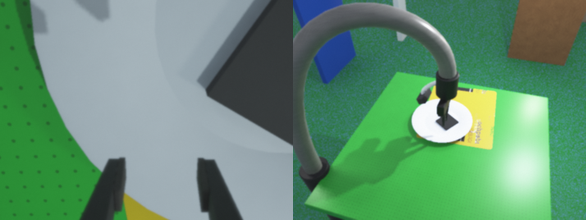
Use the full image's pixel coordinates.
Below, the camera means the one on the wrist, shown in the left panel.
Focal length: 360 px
1. The spot at (75,1) or the spot at (120,215), which one's closer?
spot at (75,1)
2. Say whether the plate at (179,20) is located less than 6.5 cm from the camera that shot this.
No.
3. What depth does the camera see the spot at (278,12) at? [cm]
14.4
